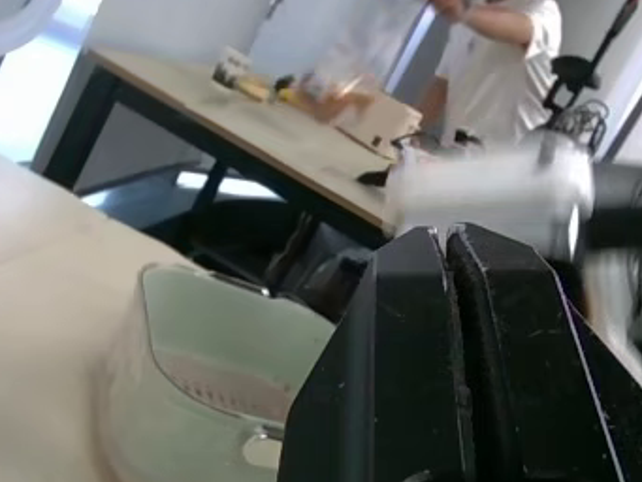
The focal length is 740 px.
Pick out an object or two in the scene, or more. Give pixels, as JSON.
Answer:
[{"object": "pale green basin", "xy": [204, 392]}]

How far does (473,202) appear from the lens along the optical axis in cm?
15.0

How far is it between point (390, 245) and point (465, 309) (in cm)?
1.4

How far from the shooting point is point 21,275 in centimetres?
52.9

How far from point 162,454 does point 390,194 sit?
0.246 meters

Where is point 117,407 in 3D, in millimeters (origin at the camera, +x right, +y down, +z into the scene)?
(-98, 81, 376)

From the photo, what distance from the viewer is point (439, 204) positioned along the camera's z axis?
0.502ft

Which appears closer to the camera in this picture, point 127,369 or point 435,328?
point 435,328

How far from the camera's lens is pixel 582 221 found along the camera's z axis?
15.1 centimetres

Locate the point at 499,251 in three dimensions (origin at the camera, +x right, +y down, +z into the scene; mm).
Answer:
(19, 1, 78)

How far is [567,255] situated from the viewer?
0.152m

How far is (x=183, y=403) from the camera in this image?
352mm

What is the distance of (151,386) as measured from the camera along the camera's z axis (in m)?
0.357

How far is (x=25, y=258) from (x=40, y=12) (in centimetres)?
17.5

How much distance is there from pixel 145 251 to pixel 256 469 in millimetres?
349

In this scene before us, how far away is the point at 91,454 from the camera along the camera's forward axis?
0.398 metres
